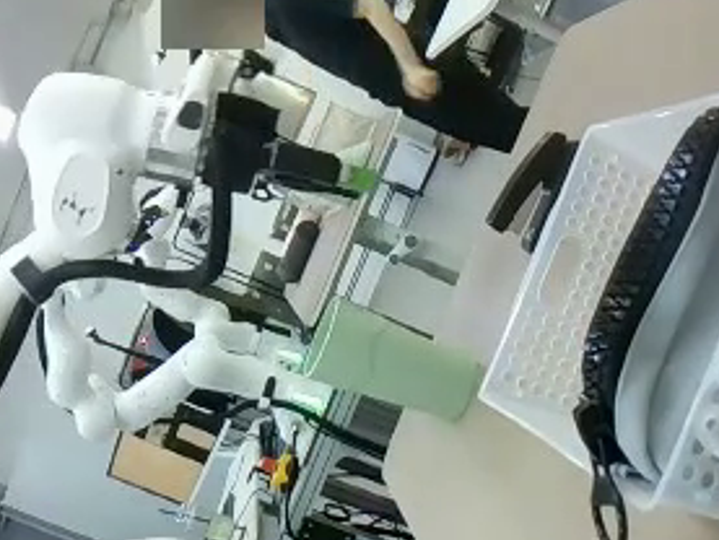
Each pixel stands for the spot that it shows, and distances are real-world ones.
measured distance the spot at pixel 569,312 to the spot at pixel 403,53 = 75.0 inches
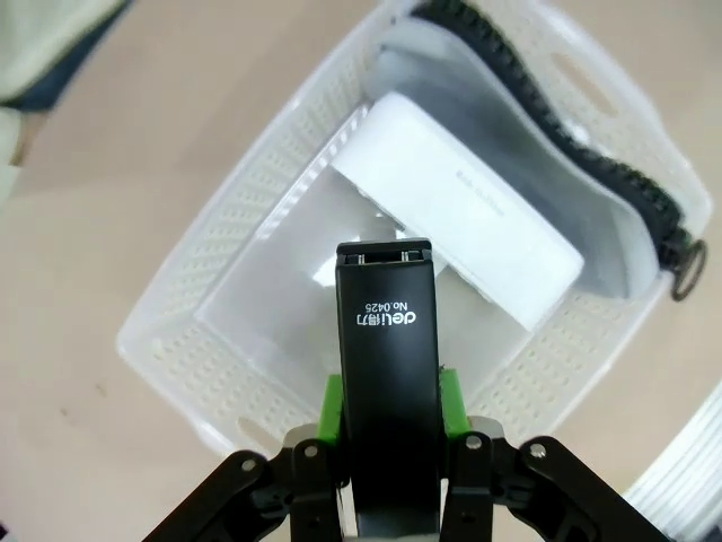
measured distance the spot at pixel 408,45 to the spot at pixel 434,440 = 6.6 inches
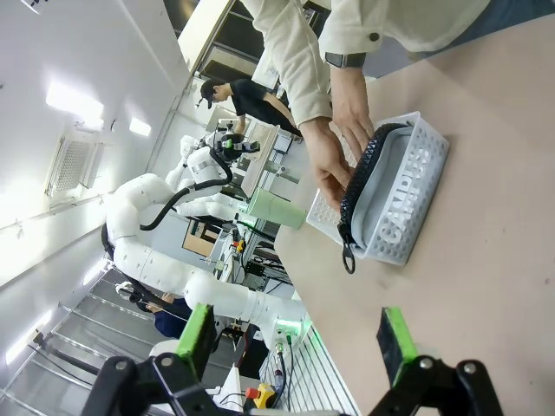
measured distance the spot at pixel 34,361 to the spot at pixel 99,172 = 101.4 inches
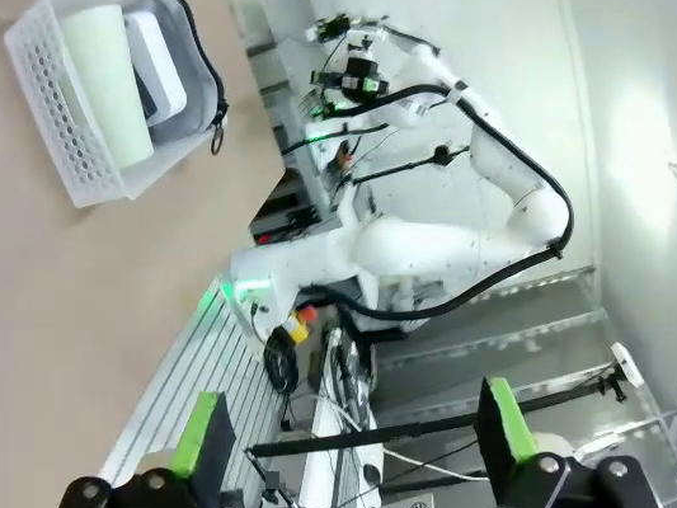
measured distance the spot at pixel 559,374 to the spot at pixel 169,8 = 150.0 inches
